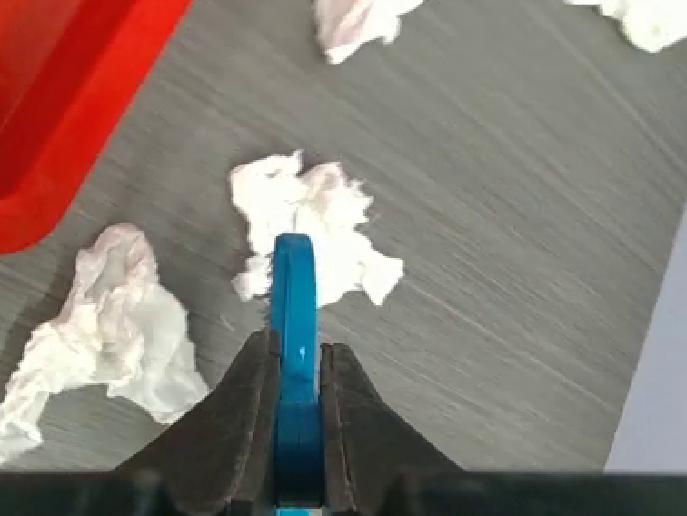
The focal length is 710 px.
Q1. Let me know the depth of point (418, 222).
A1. 35.6 cm

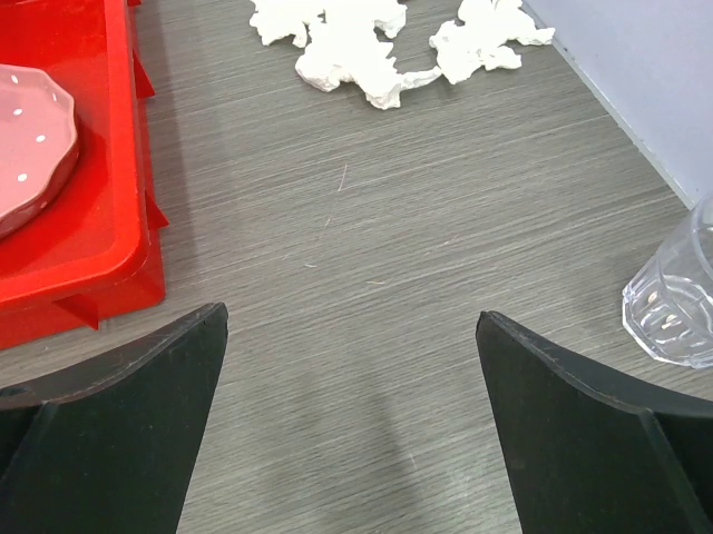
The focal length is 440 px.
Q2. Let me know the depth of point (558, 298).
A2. 28.9 cm

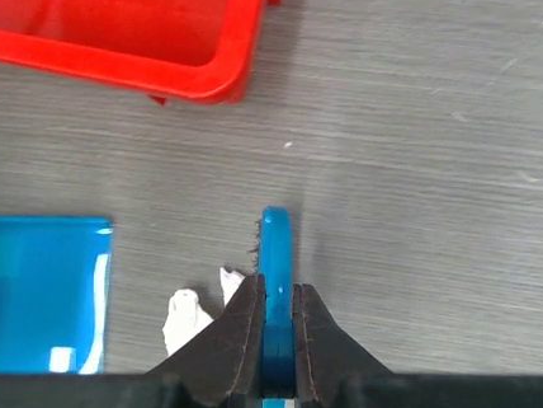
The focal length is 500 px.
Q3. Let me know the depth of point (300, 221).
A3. 28.0 cm

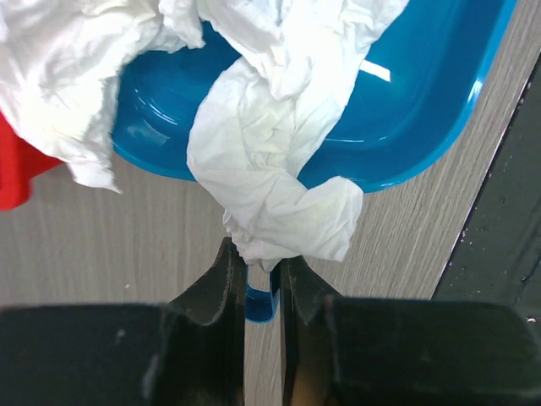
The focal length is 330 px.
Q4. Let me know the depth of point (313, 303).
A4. 7.6 cm

